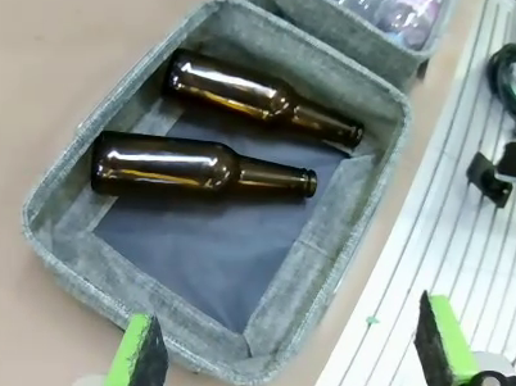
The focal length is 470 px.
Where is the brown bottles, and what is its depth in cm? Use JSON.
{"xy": [200, 167], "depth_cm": 37.5}
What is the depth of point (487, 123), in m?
0.68
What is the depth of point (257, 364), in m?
0.34
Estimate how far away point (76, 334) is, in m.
0.37
